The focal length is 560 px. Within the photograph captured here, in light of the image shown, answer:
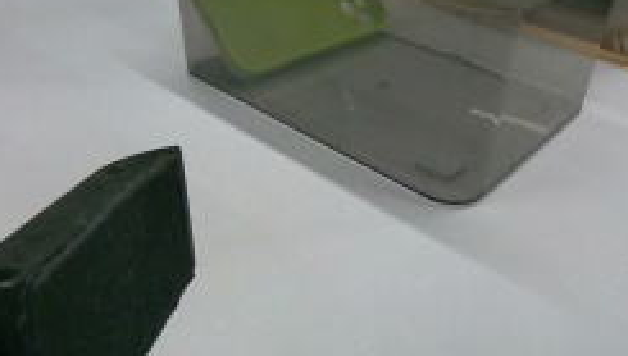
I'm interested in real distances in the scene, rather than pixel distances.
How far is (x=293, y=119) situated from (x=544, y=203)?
14.4 cm

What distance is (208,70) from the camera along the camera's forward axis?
0.36 meters

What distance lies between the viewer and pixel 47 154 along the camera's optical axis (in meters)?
0.30

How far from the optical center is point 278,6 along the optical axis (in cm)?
28.7

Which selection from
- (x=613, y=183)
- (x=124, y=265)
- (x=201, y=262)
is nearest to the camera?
(x=124, y=265)

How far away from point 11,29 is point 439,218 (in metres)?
0.36

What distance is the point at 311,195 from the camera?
27.5 centimetres

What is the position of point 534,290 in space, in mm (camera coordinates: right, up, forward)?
(90, -47, 221)

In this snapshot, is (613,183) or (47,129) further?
(47,129)

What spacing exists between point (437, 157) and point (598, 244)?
85 mm

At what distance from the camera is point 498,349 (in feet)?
0.65

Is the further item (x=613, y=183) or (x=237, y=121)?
(x=237, y=121)

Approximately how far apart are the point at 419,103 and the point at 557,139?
12.2 cm

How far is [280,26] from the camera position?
0.29 m

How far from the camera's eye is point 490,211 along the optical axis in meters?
0.26

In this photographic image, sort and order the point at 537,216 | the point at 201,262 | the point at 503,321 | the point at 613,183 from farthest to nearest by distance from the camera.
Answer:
the point at 613,183, the point at 537,216, the point at 201,262, the point at 503,321

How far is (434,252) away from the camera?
0.790 feet

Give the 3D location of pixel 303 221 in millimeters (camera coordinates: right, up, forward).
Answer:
(-4, -19, 258)

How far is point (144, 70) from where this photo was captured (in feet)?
1.27

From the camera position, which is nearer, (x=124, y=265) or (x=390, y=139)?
(x=124, y=265)

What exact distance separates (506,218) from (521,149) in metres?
0.04

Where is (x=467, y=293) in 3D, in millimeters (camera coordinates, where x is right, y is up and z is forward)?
(62, -46, 221)

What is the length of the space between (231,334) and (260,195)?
0.268ft
